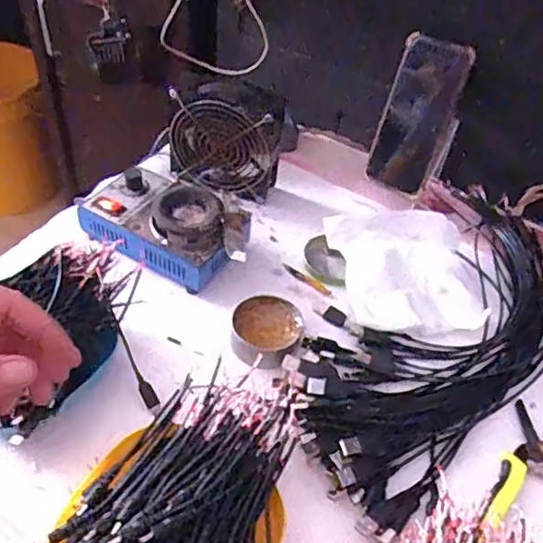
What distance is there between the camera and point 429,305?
1.911 ft

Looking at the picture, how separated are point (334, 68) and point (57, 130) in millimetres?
792

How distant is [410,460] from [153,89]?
2.534ft

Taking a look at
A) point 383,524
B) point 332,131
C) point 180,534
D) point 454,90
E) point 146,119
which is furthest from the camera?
point 146,119

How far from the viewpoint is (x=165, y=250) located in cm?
56.4

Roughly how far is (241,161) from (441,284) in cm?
25.2

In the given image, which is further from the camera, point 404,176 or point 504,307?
point 404,176

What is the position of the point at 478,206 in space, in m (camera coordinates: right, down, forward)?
(0.245, -0.077, 0.711)

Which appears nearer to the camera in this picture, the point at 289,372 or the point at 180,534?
the point at 180,534

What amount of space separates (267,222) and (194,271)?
0.423 feet

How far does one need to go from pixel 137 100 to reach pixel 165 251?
0.566 meters

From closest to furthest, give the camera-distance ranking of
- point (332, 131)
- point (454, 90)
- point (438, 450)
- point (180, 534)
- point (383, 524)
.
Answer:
point (180, 534)
point (383, 524)
point (438, 450)
point (454, 90)
point (332, 131)

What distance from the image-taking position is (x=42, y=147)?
4.842 ft

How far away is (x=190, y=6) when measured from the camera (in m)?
0.847

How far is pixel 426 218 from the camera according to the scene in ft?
2.100

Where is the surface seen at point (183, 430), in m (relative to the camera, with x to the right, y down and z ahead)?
(-0.063, 0.114, 0.428)

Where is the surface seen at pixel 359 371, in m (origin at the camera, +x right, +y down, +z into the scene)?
(0.078, 0.088, 0.531)

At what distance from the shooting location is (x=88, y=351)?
0.485 meters

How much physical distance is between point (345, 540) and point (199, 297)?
10.10 inches

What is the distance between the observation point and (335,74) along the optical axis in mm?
767

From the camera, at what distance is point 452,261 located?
2.040 ft

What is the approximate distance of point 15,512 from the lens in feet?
1.395
